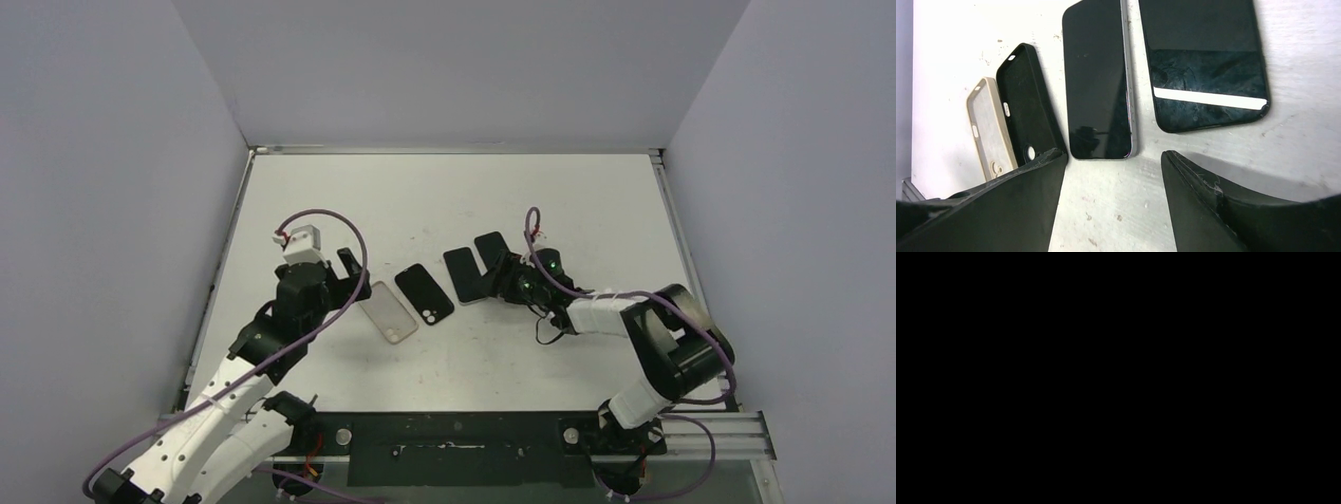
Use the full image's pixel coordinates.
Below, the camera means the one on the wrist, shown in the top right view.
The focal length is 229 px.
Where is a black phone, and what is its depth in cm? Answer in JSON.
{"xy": [1203, 63], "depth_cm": 14.7}
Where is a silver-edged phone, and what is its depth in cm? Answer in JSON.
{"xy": [1098, 79], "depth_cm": 19.7}
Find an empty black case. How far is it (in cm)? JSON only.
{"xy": [1027, 107], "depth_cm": 26.5}
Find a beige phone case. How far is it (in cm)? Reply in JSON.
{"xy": [987, 128], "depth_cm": 32.6}
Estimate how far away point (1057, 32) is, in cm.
23.8
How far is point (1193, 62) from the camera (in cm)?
15.0
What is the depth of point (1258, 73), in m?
0.129
